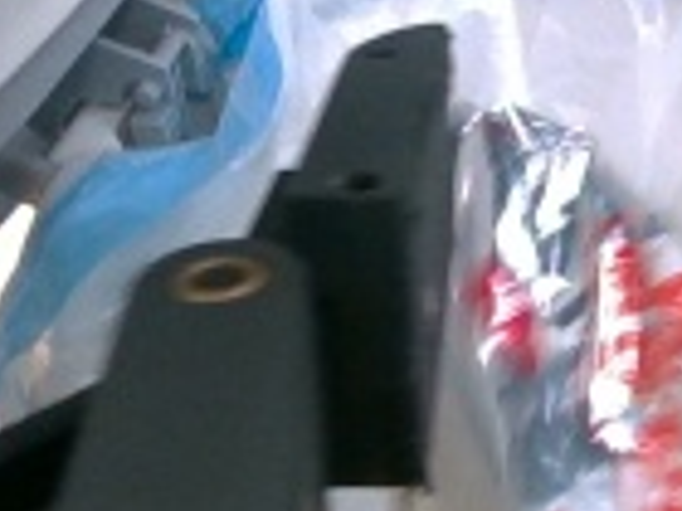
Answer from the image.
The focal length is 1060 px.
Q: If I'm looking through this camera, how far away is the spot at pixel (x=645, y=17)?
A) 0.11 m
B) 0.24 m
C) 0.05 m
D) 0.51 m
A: B) 0.24 m
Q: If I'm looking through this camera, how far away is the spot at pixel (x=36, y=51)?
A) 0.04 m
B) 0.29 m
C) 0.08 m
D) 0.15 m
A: D) 0.15 m
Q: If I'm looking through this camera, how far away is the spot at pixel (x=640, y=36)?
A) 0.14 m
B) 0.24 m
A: B) 0.24 m
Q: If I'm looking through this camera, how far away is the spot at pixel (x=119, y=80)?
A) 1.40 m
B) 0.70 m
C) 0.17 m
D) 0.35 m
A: C) 0.17 m
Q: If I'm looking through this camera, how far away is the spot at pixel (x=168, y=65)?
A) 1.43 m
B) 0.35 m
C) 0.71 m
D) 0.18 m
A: D) 0.18 m
